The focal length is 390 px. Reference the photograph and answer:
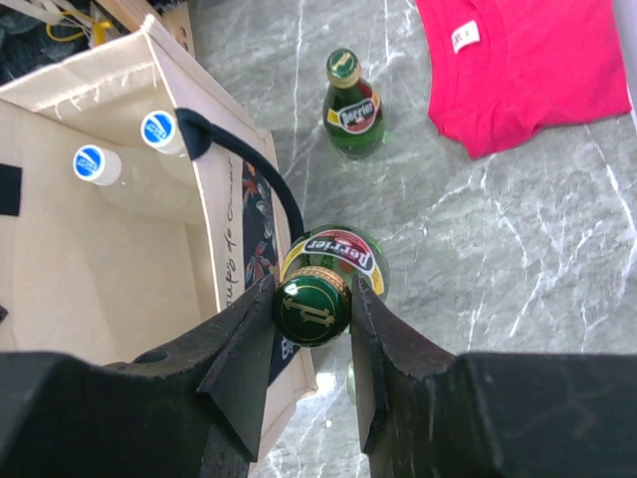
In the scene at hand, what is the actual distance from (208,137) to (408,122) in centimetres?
30.1

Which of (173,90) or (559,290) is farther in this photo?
(559,290)

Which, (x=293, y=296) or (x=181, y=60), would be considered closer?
(x=293, y=296)

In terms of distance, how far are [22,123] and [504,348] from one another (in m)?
0.522

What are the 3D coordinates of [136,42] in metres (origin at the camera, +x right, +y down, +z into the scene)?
(-0.131, -0.134, 0.267)

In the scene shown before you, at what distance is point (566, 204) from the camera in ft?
1.498

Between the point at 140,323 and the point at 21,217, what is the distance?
155 mm

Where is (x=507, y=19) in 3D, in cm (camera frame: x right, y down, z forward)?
(21.7, -26.1, 46.4)

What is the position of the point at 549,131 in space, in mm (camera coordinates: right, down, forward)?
(268, -126, 465)

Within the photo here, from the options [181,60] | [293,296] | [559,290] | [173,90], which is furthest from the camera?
[559,290]

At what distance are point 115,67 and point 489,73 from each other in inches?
15.73

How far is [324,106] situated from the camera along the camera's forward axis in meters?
0.394

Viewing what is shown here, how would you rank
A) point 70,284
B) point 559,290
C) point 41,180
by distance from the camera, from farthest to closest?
point 559,290 > point 70,284 > point 41,180

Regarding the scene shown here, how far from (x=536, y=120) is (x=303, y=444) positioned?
18.29 inches

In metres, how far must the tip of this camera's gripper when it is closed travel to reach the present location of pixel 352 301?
0.024

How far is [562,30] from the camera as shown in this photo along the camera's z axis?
45.3cm

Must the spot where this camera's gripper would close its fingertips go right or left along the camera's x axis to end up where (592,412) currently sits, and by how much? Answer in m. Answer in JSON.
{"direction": "right", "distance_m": 0.028}

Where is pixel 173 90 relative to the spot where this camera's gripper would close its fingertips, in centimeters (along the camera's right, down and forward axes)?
(-9.6, -11.6, 10.9)

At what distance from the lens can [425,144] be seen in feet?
1.594

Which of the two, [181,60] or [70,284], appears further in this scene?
[70,284]

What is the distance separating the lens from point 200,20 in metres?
0.544

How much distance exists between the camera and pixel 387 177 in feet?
1.609

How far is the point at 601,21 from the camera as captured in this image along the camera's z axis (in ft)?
1.465

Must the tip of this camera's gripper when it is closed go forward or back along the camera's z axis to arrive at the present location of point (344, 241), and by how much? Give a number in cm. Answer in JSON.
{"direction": "forward", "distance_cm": 5.1}

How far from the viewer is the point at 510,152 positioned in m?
0.470

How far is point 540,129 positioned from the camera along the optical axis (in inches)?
18.29

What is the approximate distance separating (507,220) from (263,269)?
29.4 centimetres
